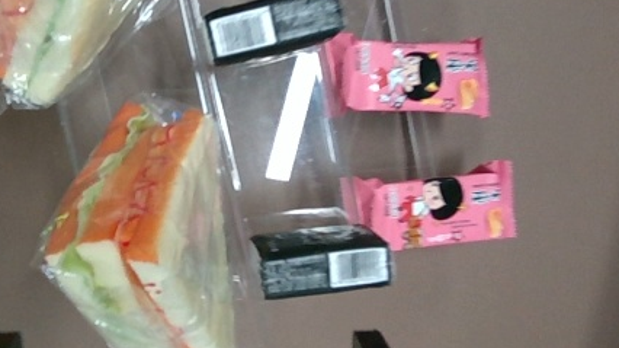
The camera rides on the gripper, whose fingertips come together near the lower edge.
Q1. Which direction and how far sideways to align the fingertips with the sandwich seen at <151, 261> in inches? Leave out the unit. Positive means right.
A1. -0.6

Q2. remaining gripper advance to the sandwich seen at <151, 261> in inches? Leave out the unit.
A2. 1.1

